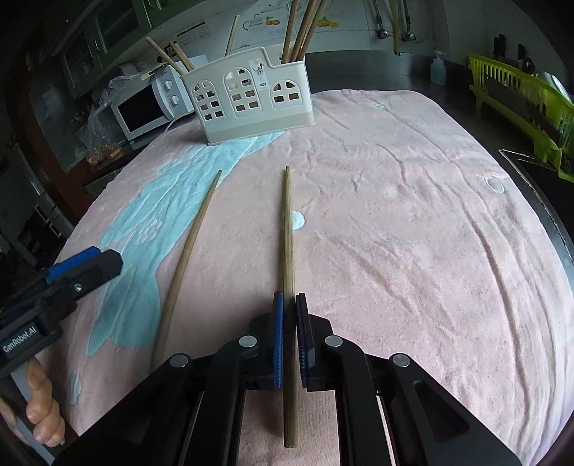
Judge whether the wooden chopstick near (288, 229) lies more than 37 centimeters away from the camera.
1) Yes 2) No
2) No
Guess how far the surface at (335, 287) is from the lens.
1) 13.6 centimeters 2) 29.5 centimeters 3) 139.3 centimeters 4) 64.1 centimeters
1) 13.6 centimeters
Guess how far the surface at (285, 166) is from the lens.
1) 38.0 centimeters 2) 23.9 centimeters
2) 23.9 centimeters
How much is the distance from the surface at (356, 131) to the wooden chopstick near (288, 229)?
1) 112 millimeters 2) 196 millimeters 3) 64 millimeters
2) 196 millimeters
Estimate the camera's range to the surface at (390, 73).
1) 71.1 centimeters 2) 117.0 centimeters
1) 71.1 centimeters
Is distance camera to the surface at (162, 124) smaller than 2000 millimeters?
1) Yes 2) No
1) Yes
